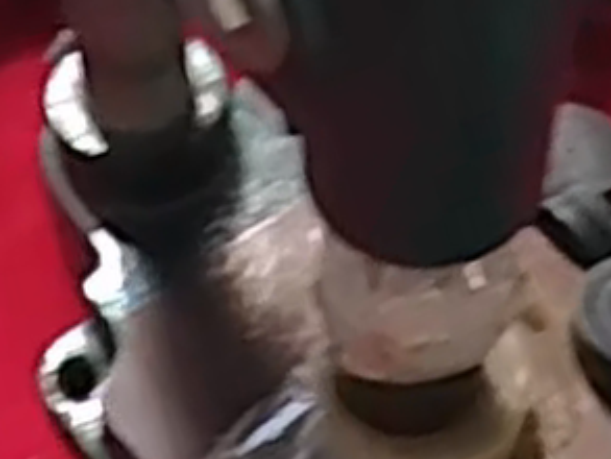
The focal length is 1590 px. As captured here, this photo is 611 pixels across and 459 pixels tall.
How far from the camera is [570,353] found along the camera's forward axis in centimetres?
37.6

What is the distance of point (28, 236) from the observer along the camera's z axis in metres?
0.432

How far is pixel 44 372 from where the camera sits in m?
0.403

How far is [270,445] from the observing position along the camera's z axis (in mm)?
355

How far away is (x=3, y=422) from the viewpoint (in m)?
0.403

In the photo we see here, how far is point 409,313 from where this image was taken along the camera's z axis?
0.304m

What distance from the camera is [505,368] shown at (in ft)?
1.170

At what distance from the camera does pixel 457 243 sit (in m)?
0.283
